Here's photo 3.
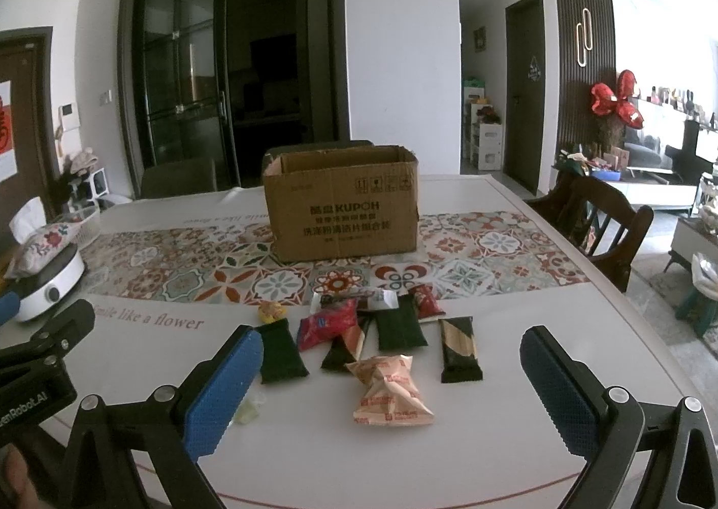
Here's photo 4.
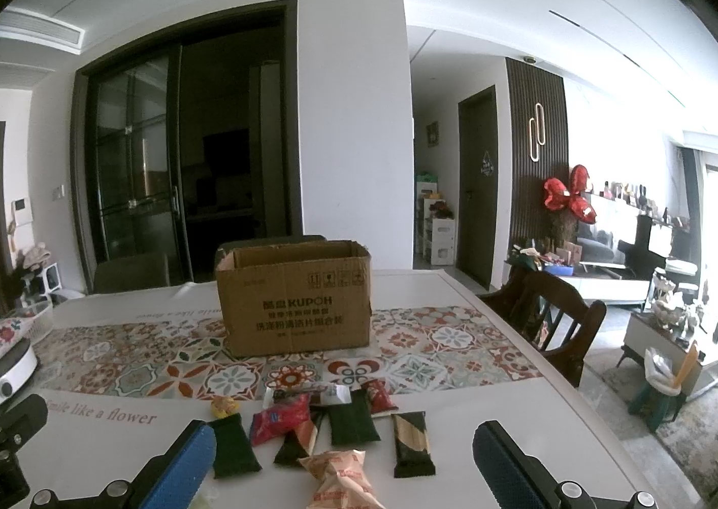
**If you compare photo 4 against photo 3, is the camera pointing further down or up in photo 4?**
up

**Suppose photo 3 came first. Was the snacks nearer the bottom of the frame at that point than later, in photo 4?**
no

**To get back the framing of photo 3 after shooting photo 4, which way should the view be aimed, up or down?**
down

